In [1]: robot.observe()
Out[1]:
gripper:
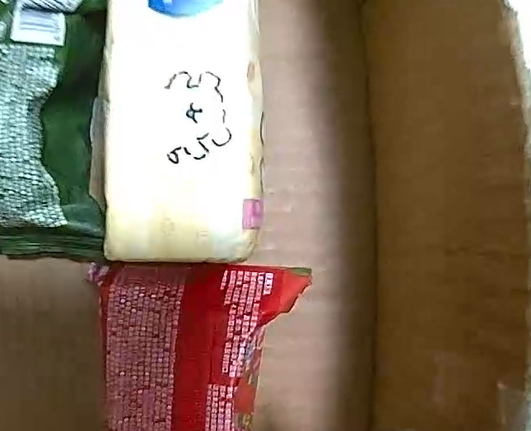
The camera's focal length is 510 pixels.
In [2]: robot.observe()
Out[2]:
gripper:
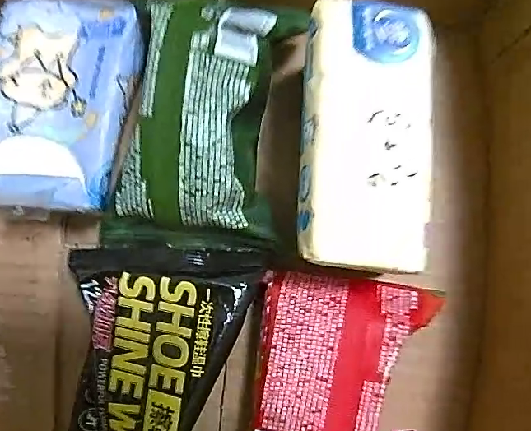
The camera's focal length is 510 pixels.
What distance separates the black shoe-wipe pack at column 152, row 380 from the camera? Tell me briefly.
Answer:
Close to 19.7cm.
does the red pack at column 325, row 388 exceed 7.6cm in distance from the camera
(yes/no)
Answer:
Yes.
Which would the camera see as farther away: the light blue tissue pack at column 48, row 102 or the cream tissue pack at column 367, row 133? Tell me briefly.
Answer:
The light blue tissue pack, I'd say.
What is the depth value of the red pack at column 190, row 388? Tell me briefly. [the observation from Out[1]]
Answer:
The depth is 16.6cm.
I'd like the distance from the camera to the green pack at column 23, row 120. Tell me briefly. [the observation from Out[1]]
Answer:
Somewhere near 15.7cm.
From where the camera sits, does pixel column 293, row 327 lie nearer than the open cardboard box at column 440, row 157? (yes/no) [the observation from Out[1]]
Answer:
No.
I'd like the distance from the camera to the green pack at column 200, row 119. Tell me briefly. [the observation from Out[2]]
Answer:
I'd estimate 18.5cm.
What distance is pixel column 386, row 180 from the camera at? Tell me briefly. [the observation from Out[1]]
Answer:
Estimated at 18.6cm.
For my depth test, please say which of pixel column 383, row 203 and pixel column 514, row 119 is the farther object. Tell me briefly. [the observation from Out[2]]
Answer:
That's pixel column 514, row 119.
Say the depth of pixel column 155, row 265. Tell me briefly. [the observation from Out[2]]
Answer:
I'd estimate 20.4cm.
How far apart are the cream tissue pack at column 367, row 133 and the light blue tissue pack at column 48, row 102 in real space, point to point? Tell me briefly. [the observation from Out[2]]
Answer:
Best guess: 13.0cm.
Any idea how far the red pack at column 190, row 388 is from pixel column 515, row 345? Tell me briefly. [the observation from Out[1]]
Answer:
10.9cm
